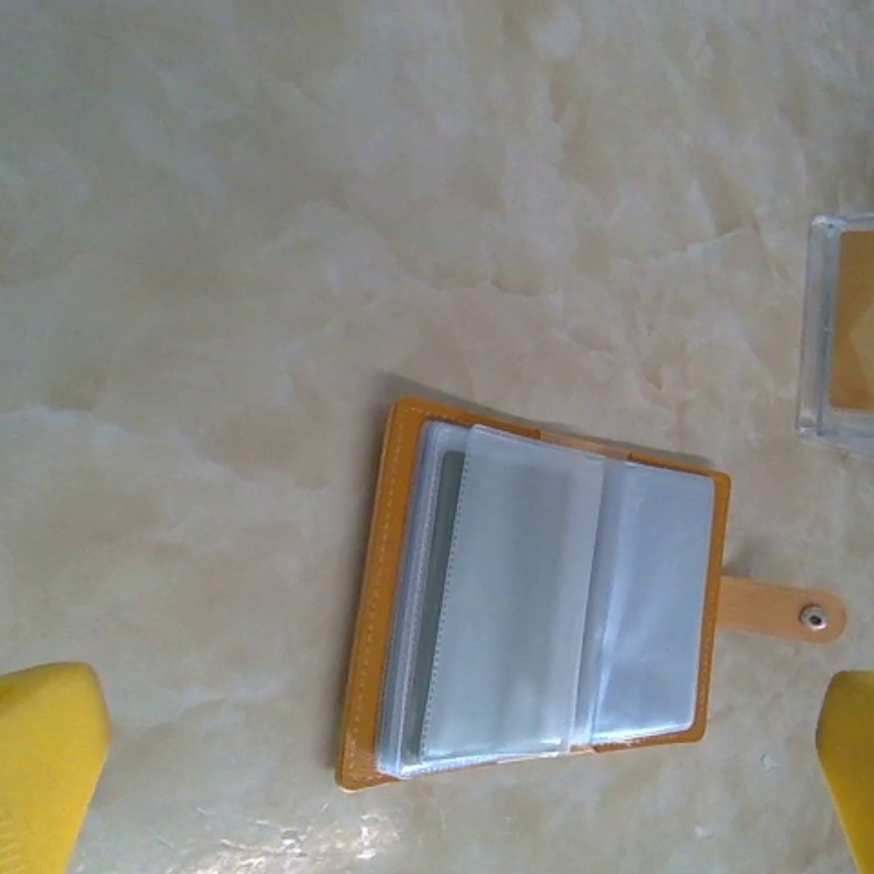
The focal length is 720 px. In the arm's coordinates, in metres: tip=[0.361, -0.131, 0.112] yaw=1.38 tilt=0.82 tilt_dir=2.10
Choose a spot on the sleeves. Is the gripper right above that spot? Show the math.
Sleeves: at (550, 601)
Going straight down, the gripper lands at: (206, 600)
Error right in the picture ~ 0.103 m
Error up in the picture ~ -0.009 m
Picture right, in the arm's axes = (cos(yaw), sin(yaw)) = (cos(1.38), sin(1.38)) = (0.190, 0.982)
Picture up, in the arm's axes = (-sin(yaw), cos(yaw)) = (-0.982, 0.190)
Move = error right * picture right + error up * picture up = 0.103 * (0.190, 0.982) + (-0.009) * (-0.982, 0.190) = (0.028, 0.099) m
New position = tip + move = (0.361, -0.131) + (0.028, 0.099) = (0.389, -0.032) m
Length of the move = sqrt(0.028**2 + 0.099**2) = 0.103 m
Lined up (within 0.02 m)? 0.103 >= 0.02, so no
